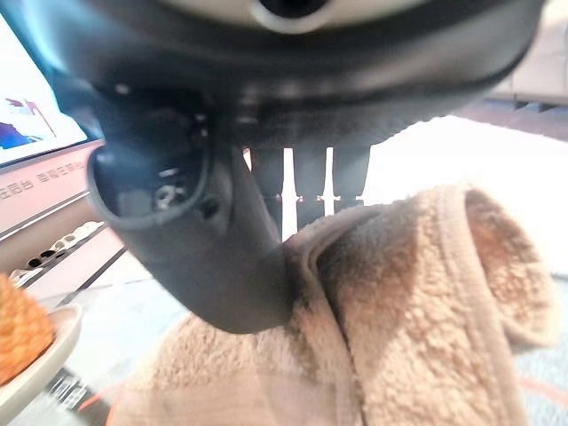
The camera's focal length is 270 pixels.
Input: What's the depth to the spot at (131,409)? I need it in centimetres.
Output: about 12 cm
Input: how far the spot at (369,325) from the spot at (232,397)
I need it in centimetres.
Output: about 5 cm
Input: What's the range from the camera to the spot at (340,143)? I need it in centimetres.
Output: about 7 cm
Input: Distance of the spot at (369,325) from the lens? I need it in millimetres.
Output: about 75 mm
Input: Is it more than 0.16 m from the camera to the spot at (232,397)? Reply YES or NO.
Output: NO
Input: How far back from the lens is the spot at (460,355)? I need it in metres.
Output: about 0.06 m
